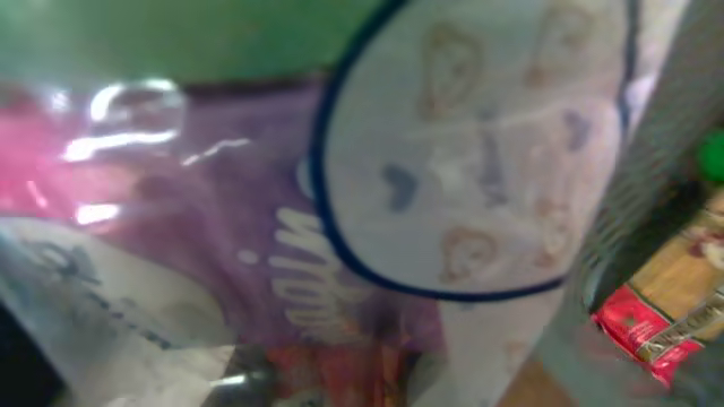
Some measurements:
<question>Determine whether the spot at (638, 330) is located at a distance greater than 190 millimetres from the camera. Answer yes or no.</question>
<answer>yes</answer>
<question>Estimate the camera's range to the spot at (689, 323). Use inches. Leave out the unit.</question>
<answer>14.9</answer>
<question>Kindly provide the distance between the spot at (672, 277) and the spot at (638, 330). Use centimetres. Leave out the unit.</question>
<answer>6.9</answer>
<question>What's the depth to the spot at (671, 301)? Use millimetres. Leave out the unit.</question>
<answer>392</answer>
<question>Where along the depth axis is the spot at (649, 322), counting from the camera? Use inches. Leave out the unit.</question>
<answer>15.6</answer>
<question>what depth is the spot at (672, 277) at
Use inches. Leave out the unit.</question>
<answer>15.7</answer>
